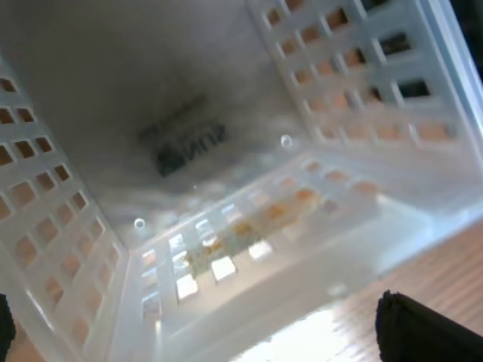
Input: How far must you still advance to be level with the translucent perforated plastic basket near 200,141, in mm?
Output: 97 mm
